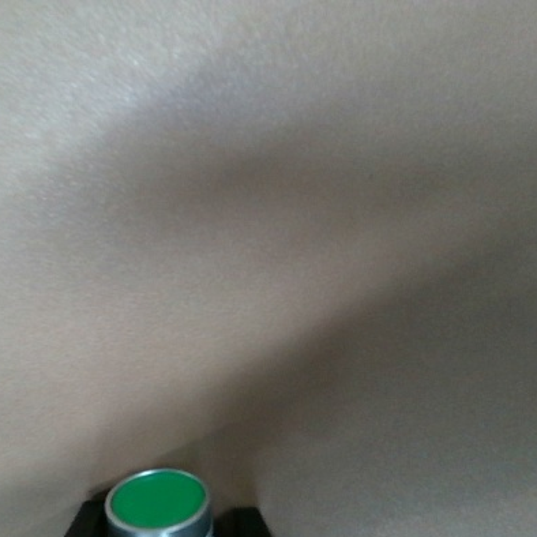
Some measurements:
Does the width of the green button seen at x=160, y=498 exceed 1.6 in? no
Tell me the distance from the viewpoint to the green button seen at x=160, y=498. 0.139 m
